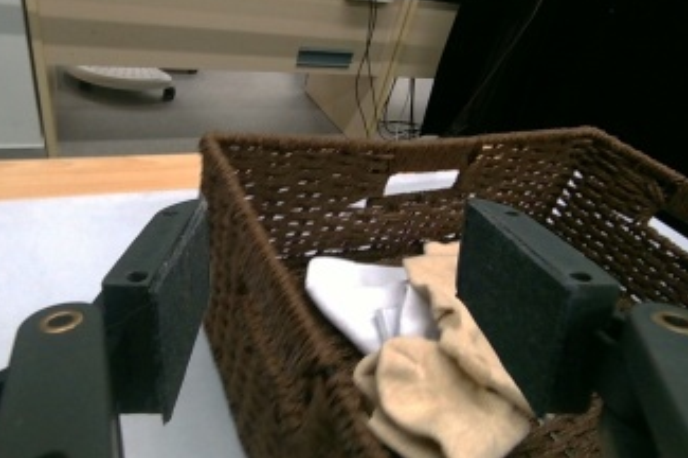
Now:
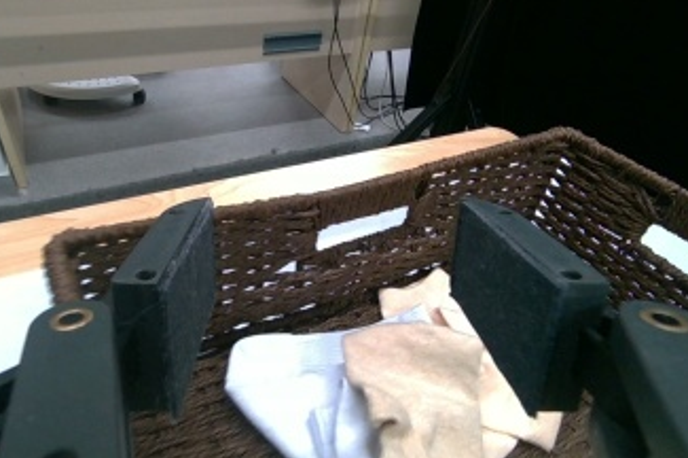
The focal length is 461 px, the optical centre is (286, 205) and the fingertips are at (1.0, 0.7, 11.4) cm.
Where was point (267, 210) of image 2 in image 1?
[358, 147]
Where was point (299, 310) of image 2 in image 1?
[357, 249]
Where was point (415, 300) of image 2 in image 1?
[455, 253]
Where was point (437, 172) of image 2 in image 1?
[486, 145]
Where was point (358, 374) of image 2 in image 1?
[420, 282]
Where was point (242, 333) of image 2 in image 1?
[313, 256]
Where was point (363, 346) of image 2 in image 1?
[421, 267]
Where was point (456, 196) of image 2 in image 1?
[497, 170]
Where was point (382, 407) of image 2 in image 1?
[443, 299]
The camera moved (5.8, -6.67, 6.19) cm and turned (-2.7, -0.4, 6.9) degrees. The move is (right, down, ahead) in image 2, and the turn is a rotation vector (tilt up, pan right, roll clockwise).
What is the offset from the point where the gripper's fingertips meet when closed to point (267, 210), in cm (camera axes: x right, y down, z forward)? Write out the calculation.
In image 1: (358, 147)
Lens distortion: small
Corrected for the turn = (358, 147) rotated by (2.7, 0.4, -6.9) degrees = (353, 116)
Parallax in y = 116 − 210 = -94 px
Pixels from centre = 116 − 205 = -89 px
Depth = (focal length × move down − pixels from centre × move ahead) / parallax = (461 × (-6.67) − (-89) × 6.19) / (-94) = (-3074.87 − (-550.91)) / (-94) = -2523.96 / (-94) = 26.9 cm
Right of the camera = (x − centre x) × depth / focal length = (267 − 286) × 26.9 / 461 = -1.1 cm
Down from the camera = (y − centre y) × depth / focal length = (210 − 205) × 26.9 / 461 = 0.3 cm
Offset = (right, down, depth) − fingertips = (-1.1, 0.3, 26.9) − (1.0, 0.7, 11.4) = (-2.1, -0.4, 15.5) cm
If I closed now, would that point be between the fingertips? no
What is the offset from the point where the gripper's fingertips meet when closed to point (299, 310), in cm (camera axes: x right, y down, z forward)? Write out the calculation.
In image 1: (357, 249)
Lens distortion: small
Corrected for the turn = (357, 249) rotated by (2.7, 0.4, -6.9) degrees = (364, 218)
Parallax in y = 218 − 310 = -92 px
Pixels from centre = 218 − 205 = 13 px
Depth = (focal length × move down − pixels from centre × move ahead) / parallax = (461 × (-6.67) − 13 × 6.19) / (-92) = (-3074.87 − 80.47) / (-92) = -3155.34 / (-92) = 34.3 cm
Right of the camera = (x − centre x) × depth / focal length = (299 − 286) × 34.3 / 461 = 1.0 cm
Down from the camera = (y − centre y) × depth / focal length = (310 − 205) × 34.3 / 461 = 7.8 cm
Offset = (right, down, depth) − fingertips = (1.0, 7.8, 34.3) − (1.0, 0.7, 11.4) = (0.0, 7.1, 22.9) cm
If I closed now, would that point be between the fingertips? no
